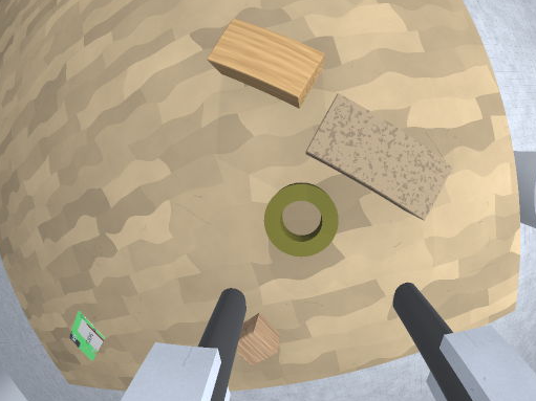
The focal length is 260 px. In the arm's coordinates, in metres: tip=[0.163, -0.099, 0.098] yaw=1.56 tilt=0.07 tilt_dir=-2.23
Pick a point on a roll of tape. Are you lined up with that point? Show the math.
Roll of tape: pixel (292, 239)
Where the gripper would land: (315, 246)
Error right in the image ≈ -0.019 m
Error up in the image ≈ 0.006 m
Image right, in the arm's axes = (cos(yaw), sin(yaw)) = (cos(1.56), sin(1.56)) = (0.011, 1.000)
Image up, in the arm's axes = (-sin(yaw), cos(yaw)) = (-1.000, 0.011)
Move = error right * image right + error up * image up = -0.019 * (0.011, 1.000) + 0.006 * (-1.000, 0.011) = (-0.006, -0.019) m
New position = tip + move = (0.163, -0.099) + (-0.006, -0.019) = (0.157, -0.118) m
Distance to move = sqrt((-0.006)^2 + (-0.019)^2) = 0.01992 m
Lined up (within 0.02 m)? 0.01992 < 0.02, so yes
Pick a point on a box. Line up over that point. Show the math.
Box: pixel (379, 157)
Where the gripper would land: (315, 246)
Error right in the image ≈ 0.040 m
Error up in the image ≈ 0.068 m
Image right, in the arm's axes = (cos(yaw), sin(yaw)) = (cos(1.56), sin(1.56)) = (0.011, 1.000)
Image up, in the arm's axes = (-sin(yaw), cos(yaw)) = (-1.000, 0.011)
Move = error right * image right + error up * image up = 0.040 * (0.011, 1.000) + 0.068 * (-1.000, 0.011) = (-0.068, 0.041) m
New position = tip + move = (0.163, -0.099) + (-0.068, 0.041) = (0.095, -0.058) m
Distance to move = sqrt((-0.068)^2 + 0.041^2) = 0.079 m
Lined up already (within 0.02 m)? 0.079 >= 0.02, so no
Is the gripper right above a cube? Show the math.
Cube: pixel (257, 339)
Where the gripper would land: (315, 246)
Error right in the image ≈ -0.050 m
Error up in the image ≈ -0.083 m
Image right, in the arm's axes = (cos(yaw), sin(yaw)) = (cos(1.56), sin(1.56)) = (0.011, 1.000)
Image up, in the arm's axes = (-sin(yaw), cos(yaw)) = (-1.000, 0.011)
Move = error right * image right + error up * image up = -0.050 * (0.011, 1.000) + (-0.083) * (-1.000, 0.011) = (0.082, -0.051) m
New position = tip + move = (0.163, -0.099) + (0.082, -0.051) = (0.245, -0.150) m
Distance to move = sqrt(0.082^2 + (-0.051)^2) = 0.097 m
Lined up (within 0.02 m)? 0.097 >= 0.02, so no
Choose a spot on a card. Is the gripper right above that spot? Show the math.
Card: pixel (86, 336)
Where the gripper would land: (315, 246)
Error right in the image ≈ -0.322 m
Error up in the image ≈ -0.148 m
Image right, in the arm's axes = (cos(yaw), sin(yaw)) = (cos(1.56), sin(1.56)) = (0.011, 1.000)
Image up, in the arm's axes = (-sin(yaw), cos(yaw)) = (-1.000, 0.011)
Move = error right * image right + error up * image up = -0.322 * (0.011, 1.000) + (-0.148) * (-1.000, 0.011) = (0.144, -0.324) m
New position = tip + move = (0.163, -0.099) + (0.144, -0.324) = (0.307, -0.423) m
Distance to move = sqrt(0.144^2 + (-0.324)^2) = 0.355 m
Lined up (within 0.02 m)? 0.355 >= 0.02, so no
